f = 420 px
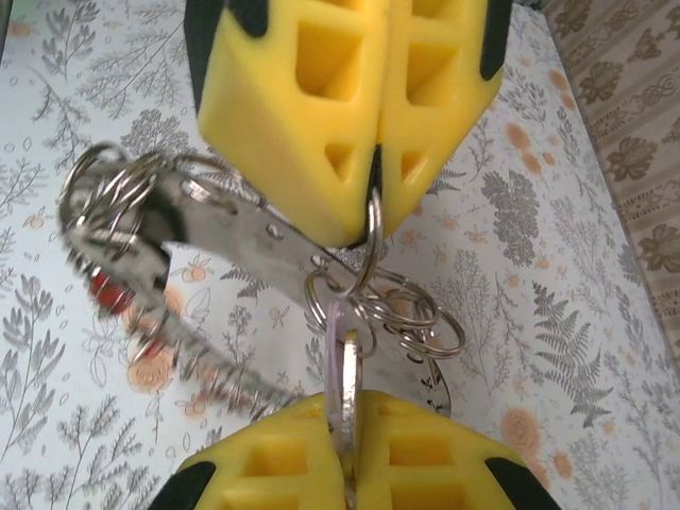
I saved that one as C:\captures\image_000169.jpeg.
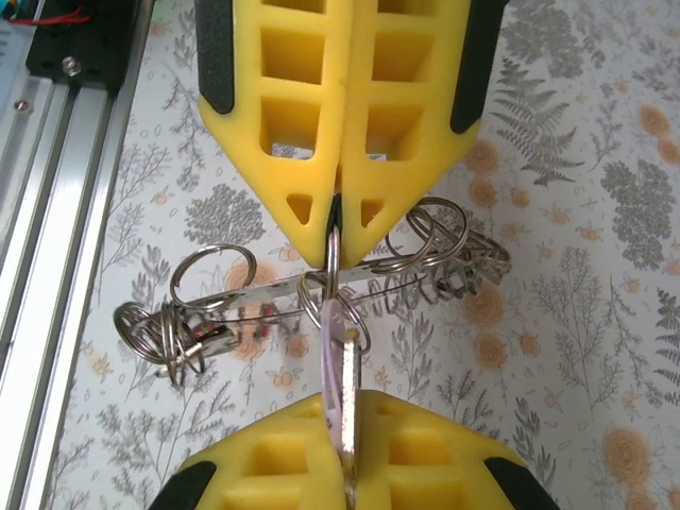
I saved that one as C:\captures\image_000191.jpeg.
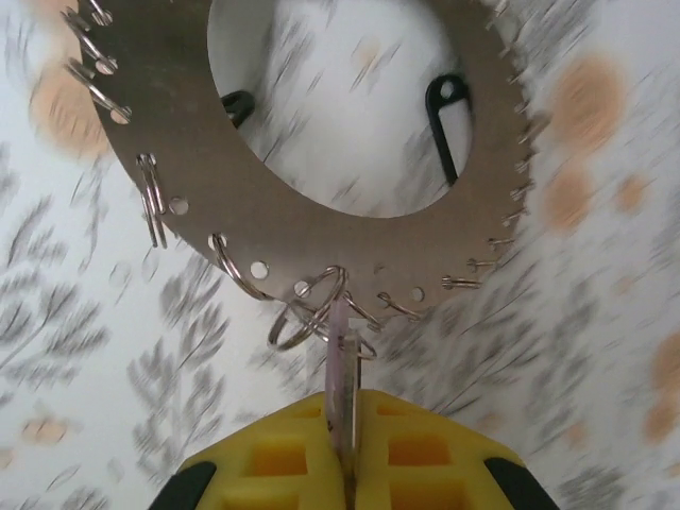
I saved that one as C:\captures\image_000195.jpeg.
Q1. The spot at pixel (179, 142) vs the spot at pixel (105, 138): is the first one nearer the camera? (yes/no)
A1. Yes

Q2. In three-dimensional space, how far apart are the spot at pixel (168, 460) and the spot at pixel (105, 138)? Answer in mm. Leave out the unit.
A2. 131

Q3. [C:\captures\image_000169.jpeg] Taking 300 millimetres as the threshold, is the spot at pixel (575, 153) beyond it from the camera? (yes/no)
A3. Yes

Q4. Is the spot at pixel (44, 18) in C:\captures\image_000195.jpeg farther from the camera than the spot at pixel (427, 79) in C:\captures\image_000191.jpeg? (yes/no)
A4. Yes

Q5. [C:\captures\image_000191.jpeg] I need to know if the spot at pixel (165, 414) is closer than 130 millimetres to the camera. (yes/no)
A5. No

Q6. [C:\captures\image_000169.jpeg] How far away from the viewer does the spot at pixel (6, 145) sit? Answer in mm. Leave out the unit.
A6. 299

